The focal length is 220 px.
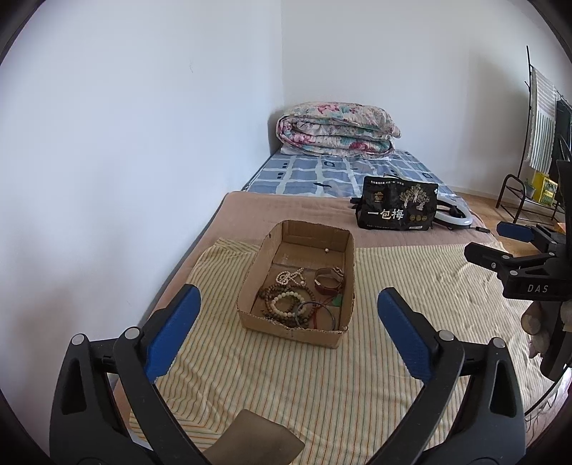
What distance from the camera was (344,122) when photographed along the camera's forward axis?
3.671 feet

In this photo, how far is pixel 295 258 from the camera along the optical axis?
47.9cm

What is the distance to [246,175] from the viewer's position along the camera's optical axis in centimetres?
92.9

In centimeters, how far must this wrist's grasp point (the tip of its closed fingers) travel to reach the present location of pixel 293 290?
28.5

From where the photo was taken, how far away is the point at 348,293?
0.358m

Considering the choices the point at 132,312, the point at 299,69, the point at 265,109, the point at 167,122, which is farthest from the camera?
the point at 299,69

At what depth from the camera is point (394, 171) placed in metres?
1.054

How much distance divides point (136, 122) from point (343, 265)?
50.2cm

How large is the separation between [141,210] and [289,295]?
1.057ft

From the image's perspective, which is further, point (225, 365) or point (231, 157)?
point (231, 157)

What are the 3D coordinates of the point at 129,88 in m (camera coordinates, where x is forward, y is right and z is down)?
(0.250, -0.271, -0.237)

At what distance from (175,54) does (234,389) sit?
0.647 meters

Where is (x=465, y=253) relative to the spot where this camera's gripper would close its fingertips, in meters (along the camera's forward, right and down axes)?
(0.024, 0.166, -0.009)

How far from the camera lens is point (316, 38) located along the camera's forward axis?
3.968 ft

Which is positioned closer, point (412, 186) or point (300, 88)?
point (412, 186)

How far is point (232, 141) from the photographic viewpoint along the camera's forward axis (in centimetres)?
73.7

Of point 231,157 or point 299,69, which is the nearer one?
point 231,157

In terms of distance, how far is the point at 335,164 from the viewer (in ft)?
3.699

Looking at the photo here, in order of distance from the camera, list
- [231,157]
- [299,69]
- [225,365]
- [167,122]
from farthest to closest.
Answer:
1. [299,69]
2. [231,157]
3. [167,122]
4. [225,365]

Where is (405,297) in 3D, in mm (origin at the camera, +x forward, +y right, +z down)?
(376, 237, 142)

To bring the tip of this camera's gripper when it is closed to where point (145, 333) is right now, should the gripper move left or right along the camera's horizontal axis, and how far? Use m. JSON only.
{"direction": "left", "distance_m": 0.054}

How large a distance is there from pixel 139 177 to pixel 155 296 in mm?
248

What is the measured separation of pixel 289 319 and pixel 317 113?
111.1 centimetres

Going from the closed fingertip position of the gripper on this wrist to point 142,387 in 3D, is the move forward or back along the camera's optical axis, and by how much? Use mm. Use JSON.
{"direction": "back", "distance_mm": 90}

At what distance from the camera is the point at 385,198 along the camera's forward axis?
0.549 m

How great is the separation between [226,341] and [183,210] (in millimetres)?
328

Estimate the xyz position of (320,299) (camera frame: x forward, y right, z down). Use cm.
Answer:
(38.5, 6.1, 13.5)
